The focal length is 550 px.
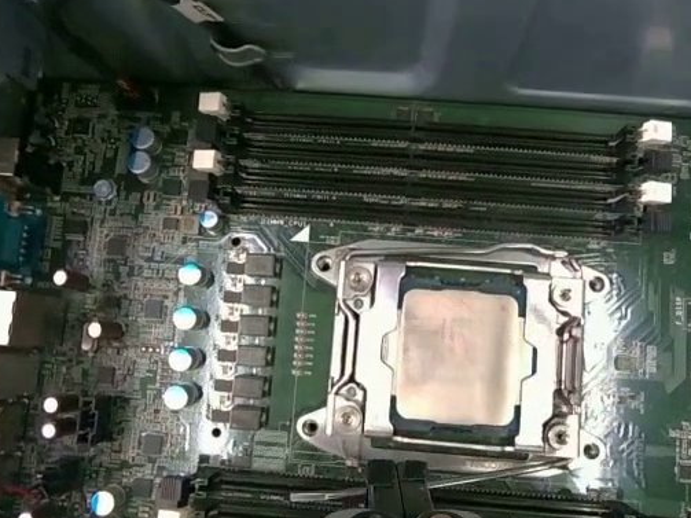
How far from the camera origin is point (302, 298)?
189 millimetres

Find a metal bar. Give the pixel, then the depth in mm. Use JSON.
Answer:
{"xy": [493, 250], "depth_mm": 186}

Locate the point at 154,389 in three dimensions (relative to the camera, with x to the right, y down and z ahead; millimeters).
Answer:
(-65, 45, 187)

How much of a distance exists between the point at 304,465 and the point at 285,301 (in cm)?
5.5

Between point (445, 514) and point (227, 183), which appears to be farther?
point (227, 183)

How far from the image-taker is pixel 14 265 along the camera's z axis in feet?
0.621

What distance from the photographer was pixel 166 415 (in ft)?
0.610

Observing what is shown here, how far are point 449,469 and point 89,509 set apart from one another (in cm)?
12.2

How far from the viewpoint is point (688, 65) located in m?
0.163

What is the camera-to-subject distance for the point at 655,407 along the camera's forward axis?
0.178 meters

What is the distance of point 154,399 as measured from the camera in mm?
187

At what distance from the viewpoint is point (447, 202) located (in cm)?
19.1

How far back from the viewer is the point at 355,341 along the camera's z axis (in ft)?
0.596

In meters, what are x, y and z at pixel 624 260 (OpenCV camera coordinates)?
(0.097, 0.000, 0.185)

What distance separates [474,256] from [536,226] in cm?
2.4

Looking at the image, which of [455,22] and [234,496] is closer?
[455,22]

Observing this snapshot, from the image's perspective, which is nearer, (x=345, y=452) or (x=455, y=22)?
(x=455, y=22)

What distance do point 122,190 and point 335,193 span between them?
77 millimetres

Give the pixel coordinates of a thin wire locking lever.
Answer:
(476, 478)

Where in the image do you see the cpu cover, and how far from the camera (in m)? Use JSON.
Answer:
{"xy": [363, 351], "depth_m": 0.180}

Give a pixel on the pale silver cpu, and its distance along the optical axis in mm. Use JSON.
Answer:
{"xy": [456, 359], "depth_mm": 176}
